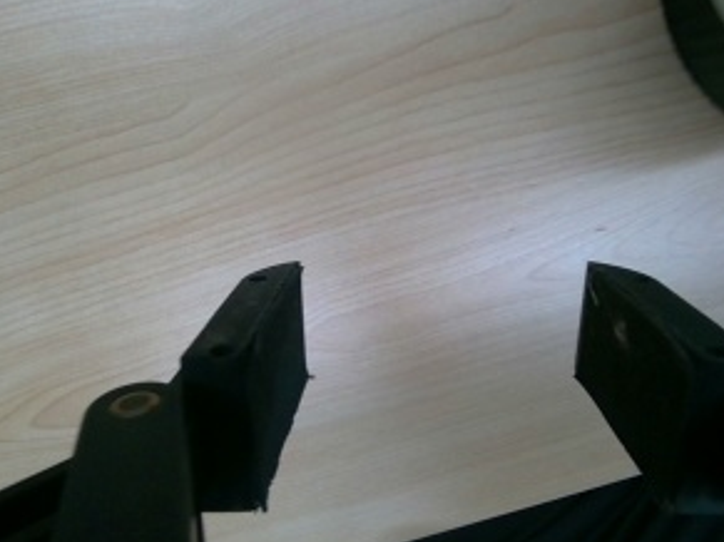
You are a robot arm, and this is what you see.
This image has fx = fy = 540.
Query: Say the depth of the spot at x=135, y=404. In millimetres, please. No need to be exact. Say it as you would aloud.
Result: Sixty-nine millimetres
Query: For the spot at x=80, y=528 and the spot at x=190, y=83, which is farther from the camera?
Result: The spot at x=190, y=83
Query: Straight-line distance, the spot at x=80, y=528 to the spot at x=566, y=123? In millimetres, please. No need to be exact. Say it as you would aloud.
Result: Two hundred sixty millimetres
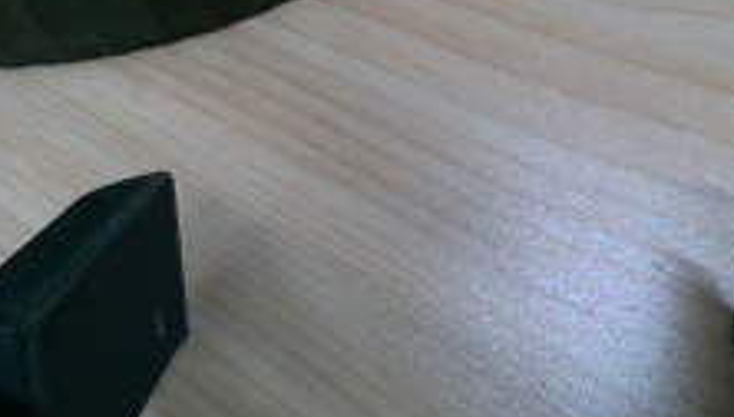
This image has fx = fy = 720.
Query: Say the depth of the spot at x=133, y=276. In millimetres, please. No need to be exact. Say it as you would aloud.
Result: Seventy-seven millimetres
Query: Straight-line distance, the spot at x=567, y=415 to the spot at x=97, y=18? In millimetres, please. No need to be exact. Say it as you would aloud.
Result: Ninety-two millimetres
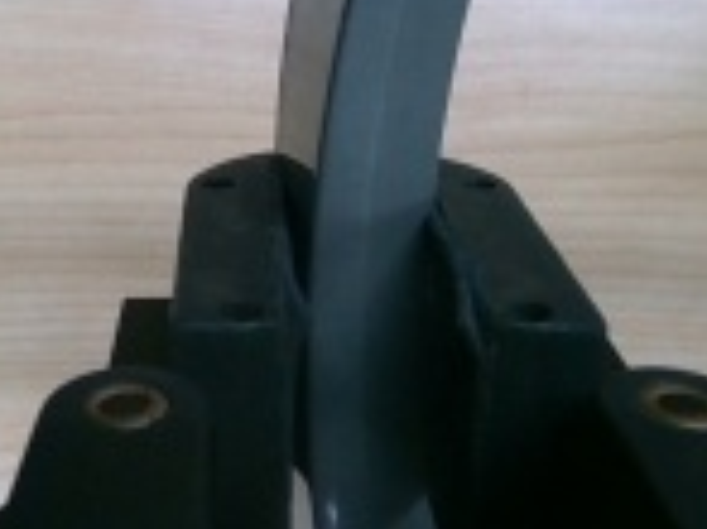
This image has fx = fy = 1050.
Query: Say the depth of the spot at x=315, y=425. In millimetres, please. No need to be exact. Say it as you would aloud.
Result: Ninety-four millimetres
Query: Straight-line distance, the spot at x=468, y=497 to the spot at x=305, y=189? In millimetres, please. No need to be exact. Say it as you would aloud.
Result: Twenty-nine millimetres
